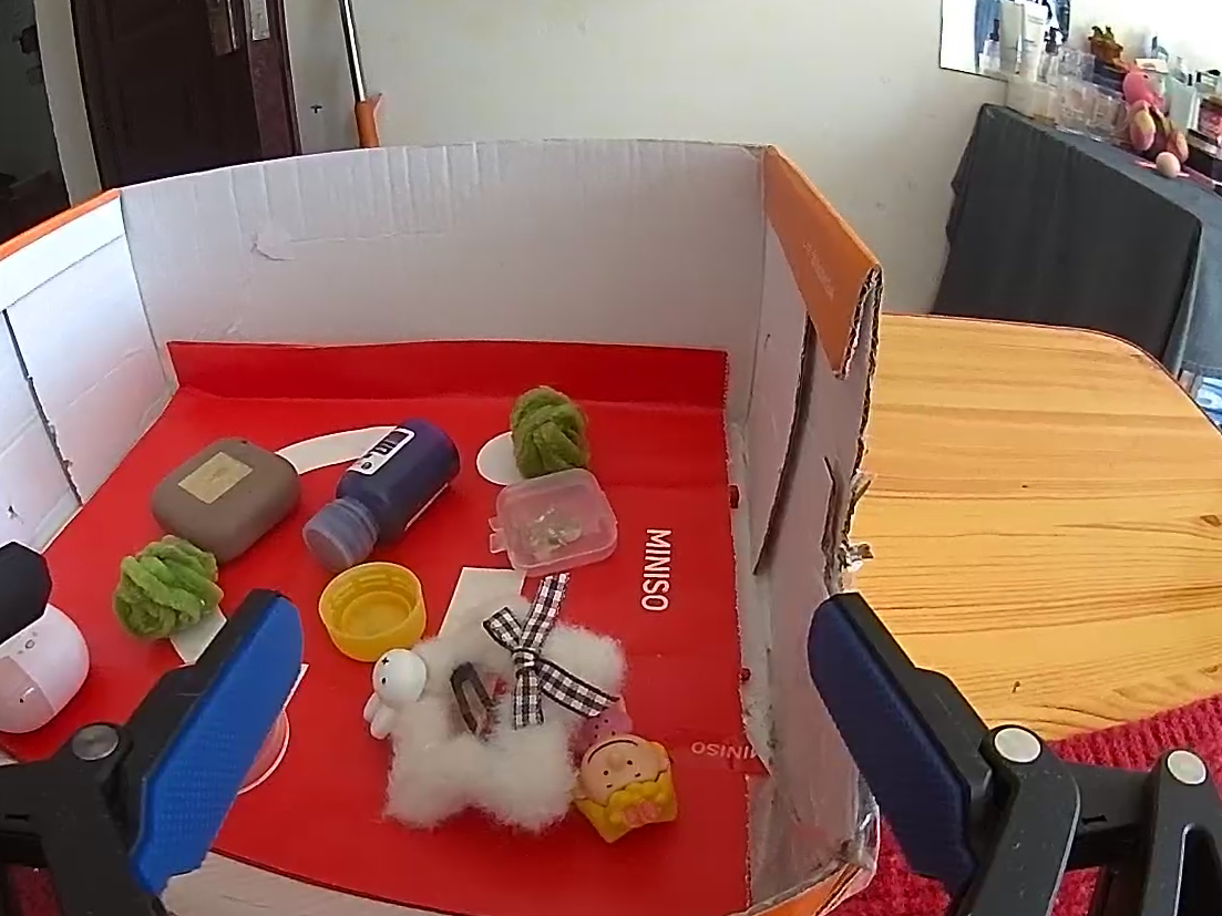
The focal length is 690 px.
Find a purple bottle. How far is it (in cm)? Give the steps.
Position in the image: (404, 471)
Edge pixels: (349, 466), (411, 524)
Size in pixels = sqrt((411 - 349)**2 + (524 - 466)**2) = 85 px
True size ~ 2.7 cm
Depth = focal length * true size / size in pixels = 690 * 2.7 / 85 = 21.9 cm
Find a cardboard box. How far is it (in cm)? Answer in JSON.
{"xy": [681, 246], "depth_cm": 23.5}
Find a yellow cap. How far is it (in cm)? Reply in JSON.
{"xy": [375, 611], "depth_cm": 18.5}
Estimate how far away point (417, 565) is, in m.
0.211
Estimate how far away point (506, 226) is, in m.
0.246
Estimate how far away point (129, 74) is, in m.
1.012
